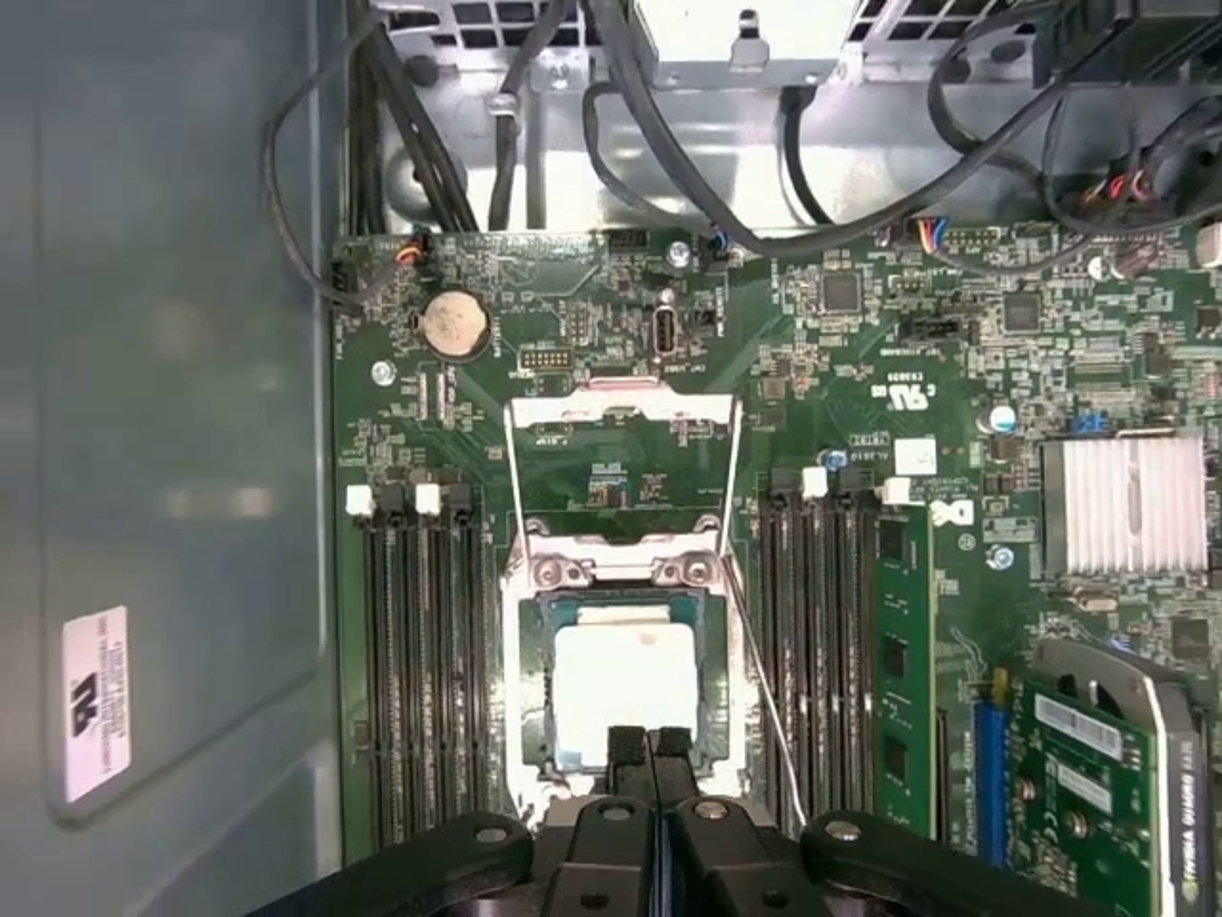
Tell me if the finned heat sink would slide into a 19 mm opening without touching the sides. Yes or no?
no

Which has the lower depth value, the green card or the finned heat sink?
Looks like the green card.

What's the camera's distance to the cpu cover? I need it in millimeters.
239 mm.

